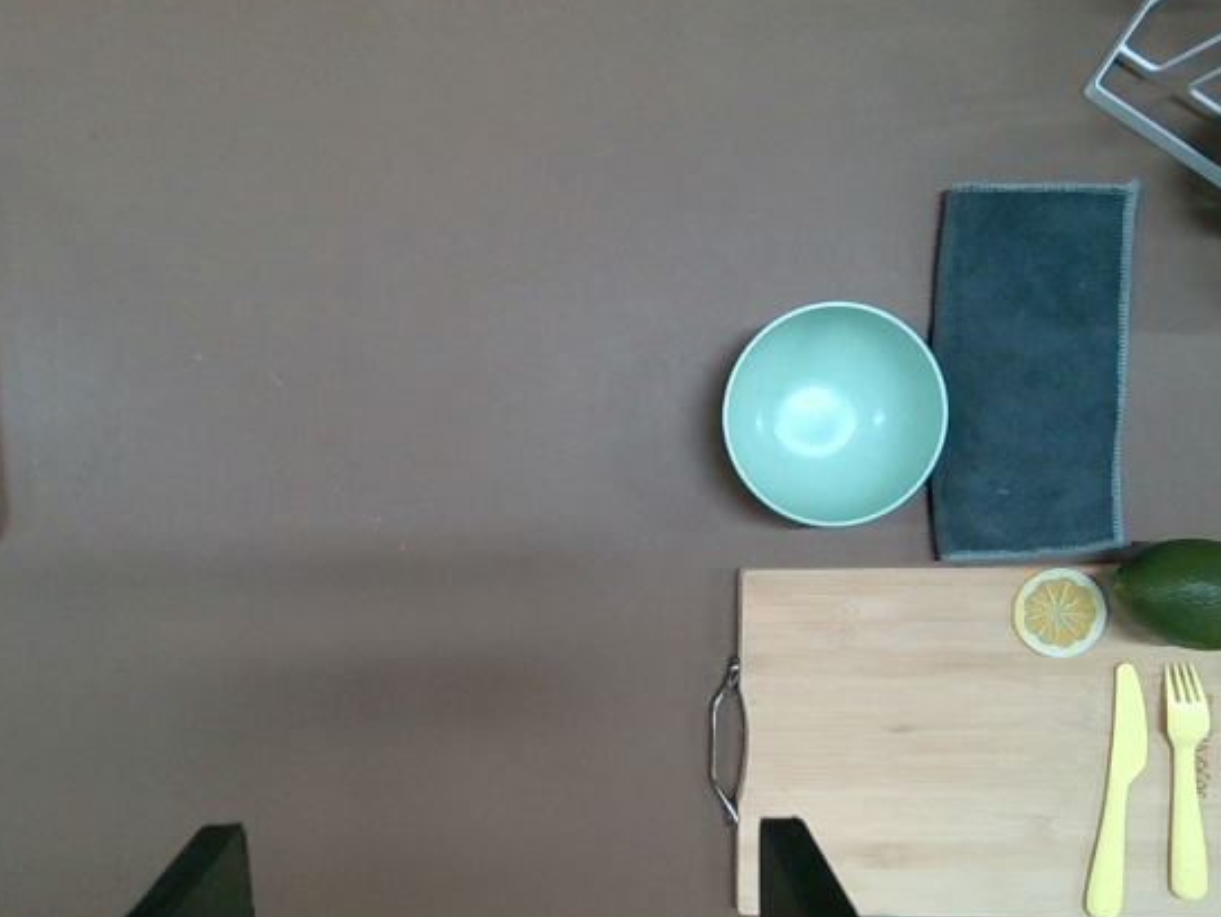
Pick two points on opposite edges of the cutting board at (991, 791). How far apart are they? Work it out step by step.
Real size ≈ 23.3 cm
Opposite edges: (989, 915), (995, 568)
Size in the image = √((995 - 989)² + (915 - 568)²) = 347 px
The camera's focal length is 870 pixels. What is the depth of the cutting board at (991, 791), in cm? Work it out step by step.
Distance = focal length × real size / size in the image = 870 × 23.3 / 347 = 58.4 cm
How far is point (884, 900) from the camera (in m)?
0.58
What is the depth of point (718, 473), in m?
0.57
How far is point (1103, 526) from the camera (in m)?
0.56
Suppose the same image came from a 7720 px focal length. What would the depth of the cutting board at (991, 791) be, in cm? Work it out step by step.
Distance = focal length × real size / size in the image = 7720 × 23.3 / 347 = 518.4 cm
